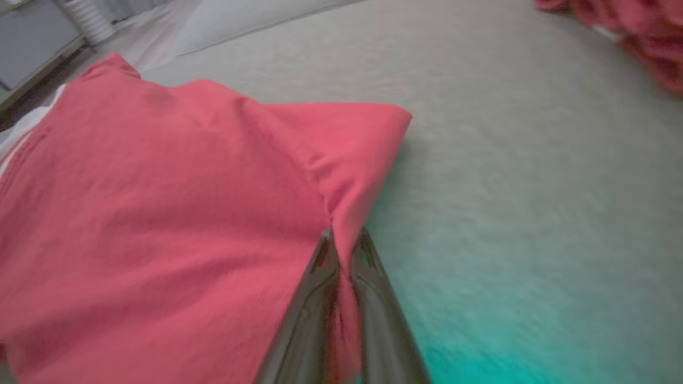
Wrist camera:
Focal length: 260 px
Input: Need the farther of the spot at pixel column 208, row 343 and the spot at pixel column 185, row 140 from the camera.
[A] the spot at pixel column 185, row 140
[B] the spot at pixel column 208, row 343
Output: [A]
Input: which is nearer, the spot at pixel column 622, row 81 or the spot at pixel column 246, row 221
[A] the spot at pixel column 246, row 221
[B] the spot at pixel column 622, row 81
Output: [A]
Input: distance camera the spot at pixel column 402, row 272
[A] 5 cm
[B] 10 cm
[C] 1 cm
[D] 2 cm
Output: [B]
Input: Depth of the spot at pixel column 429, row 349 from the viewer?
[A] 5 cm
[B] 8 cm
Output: [B]
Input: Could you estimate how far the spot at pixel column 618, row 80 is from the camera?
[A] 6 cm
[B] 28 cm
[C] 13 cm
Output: [C]
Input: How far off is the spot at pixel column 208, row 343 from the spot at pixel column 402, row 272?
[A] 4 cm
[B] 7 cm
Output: [B]
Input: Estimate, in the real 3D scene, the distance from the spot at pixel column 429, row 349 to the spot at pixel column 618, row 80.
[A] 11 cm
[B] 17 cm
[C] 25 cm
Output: [B]
